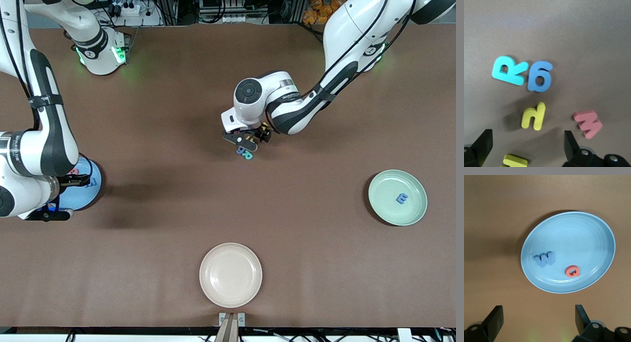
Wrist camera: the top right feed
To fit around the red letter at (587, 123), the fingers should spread 24 mm.
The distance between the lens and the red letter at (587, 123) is 158 mm.
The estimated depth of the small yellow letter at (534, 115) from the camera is 155 mm.
